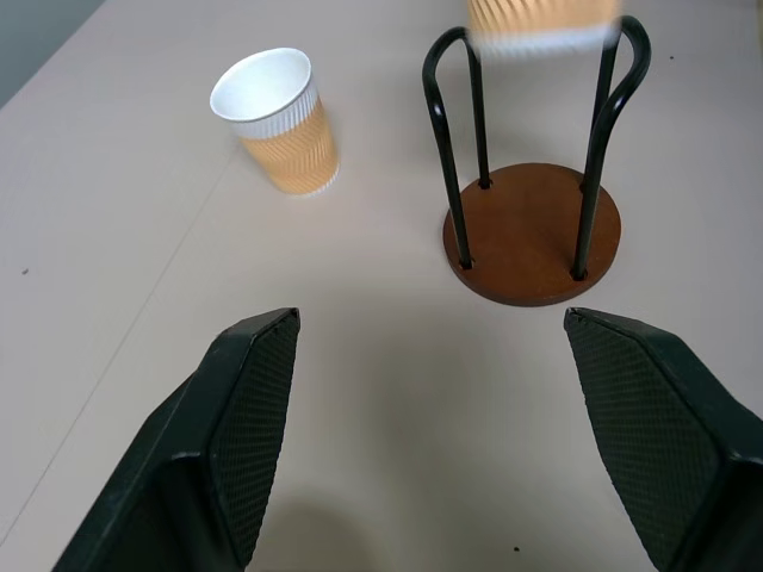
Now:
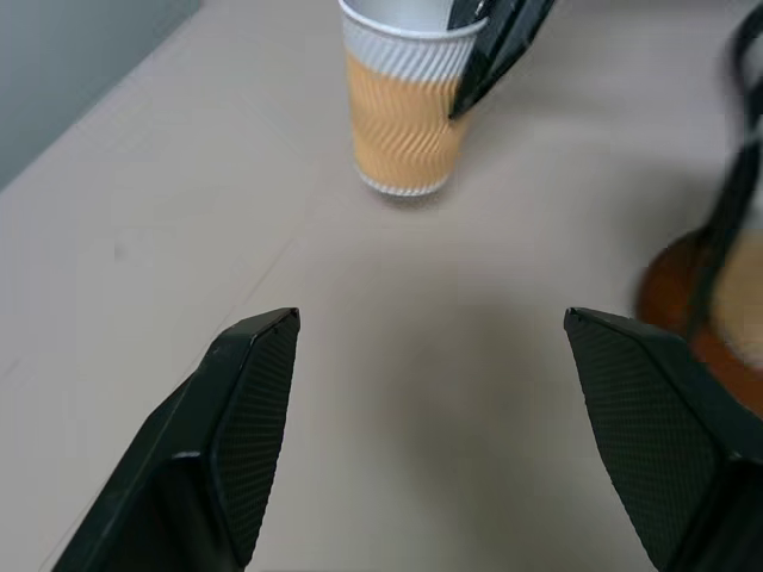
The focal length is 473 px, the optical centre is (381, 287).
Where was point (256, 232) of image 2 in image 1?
[157, 234]
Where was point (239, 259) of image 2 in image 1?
[145, 257]
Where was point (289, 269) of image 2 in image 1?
[192, 258]
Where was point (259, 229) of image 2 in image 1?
[159, 230]
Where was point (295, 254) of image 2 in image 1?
[195, 245]
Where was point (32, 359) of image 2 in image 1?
out of view
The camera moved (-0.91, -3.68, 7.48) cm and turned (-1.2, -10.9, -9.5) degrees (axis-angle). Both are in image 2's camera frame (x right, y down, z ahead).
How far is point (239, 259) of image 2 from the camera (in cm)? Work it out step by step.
In image 1: (145, 257)
Lens distortion: small
Corrected for the turn = (145, 257) rotated by (1.2, 10.9, 9.5) degrees = (256, 221)
Shift in y = 221 − 259 = -38 px
Pixels from centre = 221 − 287 = -66 px
Depth = (focal length × move down − pixels from centre × move ahead) / shift = (473 × (-3.68) − (-66) × 7.48) / (-38) = (-1740.64 − (-493.68)) / (-38) = -1246.96 / (-38) = 32.8 cm
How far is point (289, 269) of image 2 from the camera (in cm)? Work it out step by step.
In image 1: (192, 258)
Lens distortion: small
Corrected for the turn = (192, 258) rotated by (1.2, 10.9, 9.5) degrees = (297, 228)
Shift in y = 228 − 269 = -41 px
Pixels from centre = 228 − 287 = -59 px
Depth = (focal length × move down − pixels from centre × move ahead) / shift = (473 × (-3.68) − (-59) × 7.48) / (-41) = (-1740.64 − (-441.32)) / (-41) = -1299.32 / (-41) = 31.7 cm
